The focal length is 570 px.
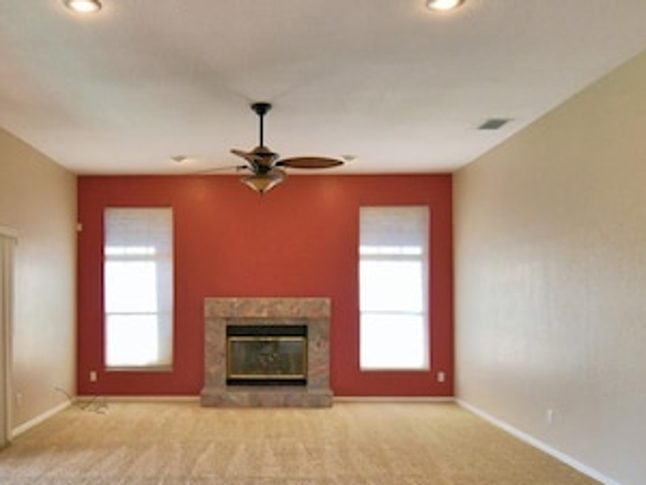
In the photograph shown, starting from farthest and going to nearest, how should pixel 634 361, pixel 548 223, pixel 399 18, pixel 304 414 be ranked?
pixel 304 414 > pixel 548 223 > pixel 634 361 > pixel 399 18

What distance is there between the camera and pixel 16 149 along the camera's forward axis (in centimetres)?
537

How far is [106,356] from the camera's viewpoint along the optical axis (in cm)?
704

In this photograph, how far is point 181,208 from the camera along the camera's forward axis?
7.32 metres

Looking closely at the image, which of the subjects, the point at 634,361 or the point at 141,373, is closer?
the point at 634,361

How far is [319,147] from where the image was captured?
617 cm

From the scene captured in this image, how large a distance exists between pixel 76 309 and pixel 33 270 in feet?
4.71

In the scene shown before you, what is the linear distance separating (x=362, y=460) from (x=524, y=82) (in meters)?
3.26

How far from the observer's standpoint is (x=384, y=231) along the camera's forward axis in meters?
7.64

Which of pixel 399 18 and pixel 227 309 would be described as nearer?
pixel 399 18

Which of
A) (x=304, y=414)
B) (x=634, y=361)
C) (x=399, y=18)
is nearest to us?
(x=399, y=18)

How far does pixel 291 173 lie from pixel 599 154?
3.78 metres

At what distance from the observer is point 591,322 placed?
15.0 feet

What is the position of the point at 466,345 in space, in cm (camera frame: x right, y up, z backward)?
(172, -132, -720)

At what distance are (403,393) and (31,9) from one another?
6.08 metres

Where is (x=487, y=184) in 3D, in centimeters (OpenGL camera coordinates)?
(179, 62, -669)

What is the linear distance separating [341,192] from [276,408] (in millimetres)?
2909

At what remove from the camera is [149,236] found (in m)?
7.27

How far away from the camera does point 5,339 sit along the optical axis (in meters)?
4.77

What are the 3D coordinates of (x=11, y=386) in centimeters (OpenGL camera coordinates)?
(-303, -140, -504)

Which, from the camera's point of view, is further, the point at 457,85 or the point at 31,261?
the point at 31,261

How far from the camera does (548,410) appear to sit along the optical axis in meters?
5.22

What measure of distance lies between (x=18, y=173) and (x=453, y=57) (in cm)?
416
